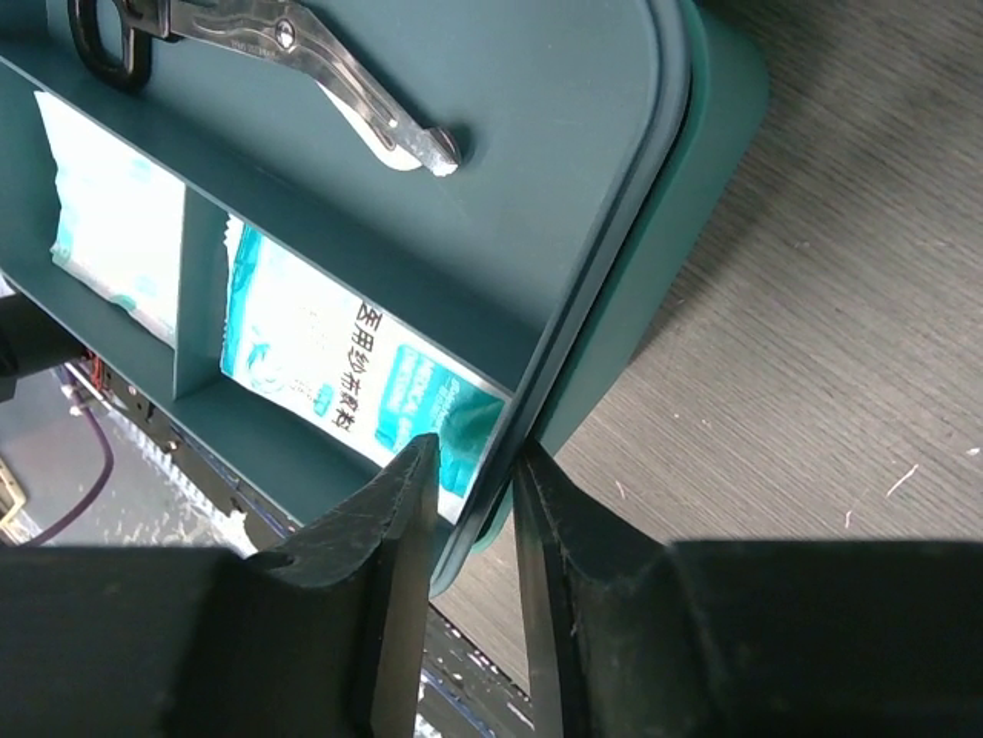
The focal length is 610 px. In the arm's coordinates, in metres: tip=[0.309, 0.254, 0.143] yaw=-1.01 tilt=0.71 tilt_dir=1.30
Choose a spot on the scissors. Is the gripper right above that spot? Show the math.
Scissors: pixel (278, 31)
Where the gripper would land: (479, 444)
Gap right in the image ≈ -0.058 m
Gap up in the image ≈ 0.097 m
Image right, in the arm's axes = (cos(yaw), sin(yaw)) = (cos(-1.01), sin(-1.01)) = (0.532, -0.847)
Image up, in the arm's axes = (-sin(yaw), cos(yaw)) = (0.847, 0.532)
Move = gap right × image right + gap up × image up = -0.058 × (0.532, -0.847) + 0.097 × (0.847, 0.532) = (0.051, 0.101) m
Target = tip + move = (0.309, 0.254) + (0.051, 0.101) = (0.360, 0.355) m
Distance to move = √(0.051² + 0.101²) = 0.113 m
Lined up (within 0.02 m)? 0.113 ≥ 0.02, so no
